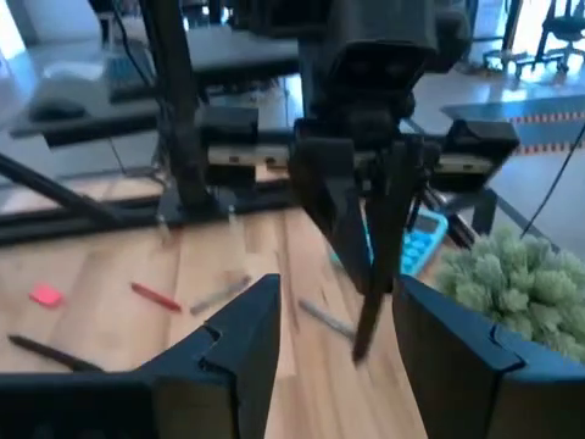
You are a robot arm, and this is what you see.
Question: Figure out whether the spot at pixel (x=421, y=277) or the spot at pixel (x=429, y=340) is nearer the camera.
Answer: The spot at pixel (x=429, y=340)

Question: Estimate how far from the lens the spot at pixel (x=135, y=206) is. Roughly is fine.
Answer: 66 cm

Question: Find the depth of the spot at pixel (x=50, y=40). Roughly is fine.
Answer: 512 cm

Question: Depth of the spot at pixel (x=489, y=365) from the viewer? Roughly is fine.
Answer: 6 cm

